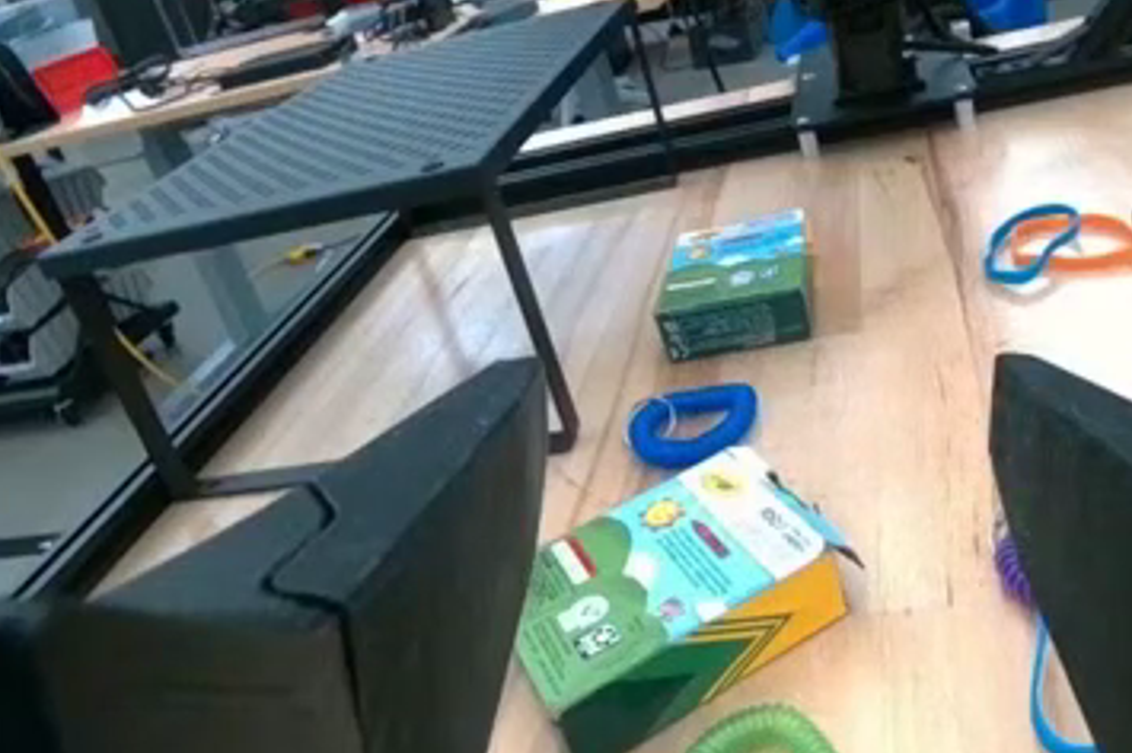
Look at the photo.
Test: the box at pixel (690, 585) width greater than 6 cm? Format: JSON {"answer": true}
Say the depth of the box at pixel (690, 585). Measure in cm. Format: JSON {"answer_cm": 31.7}
